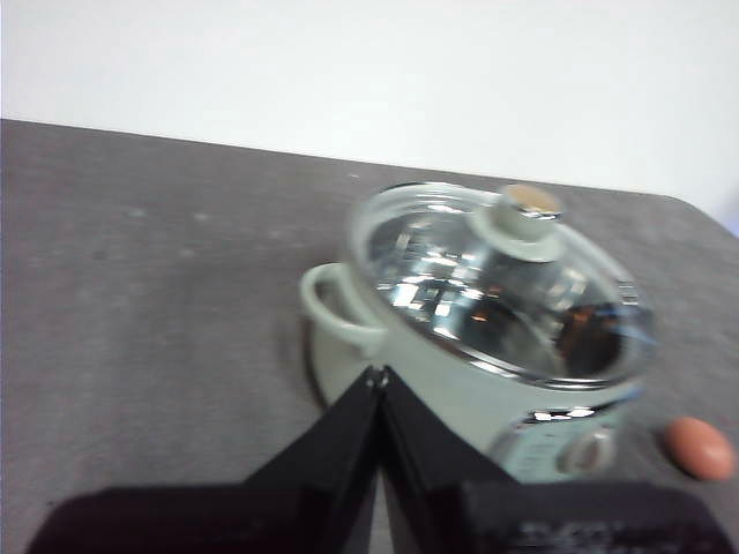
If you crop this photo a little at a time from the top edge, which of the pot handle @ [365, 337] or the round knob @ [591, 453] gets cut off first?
The pot handle
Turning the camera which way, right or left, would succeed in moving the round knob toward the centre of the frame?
Right
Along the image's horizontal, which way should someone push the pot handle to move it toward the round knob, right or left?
Right
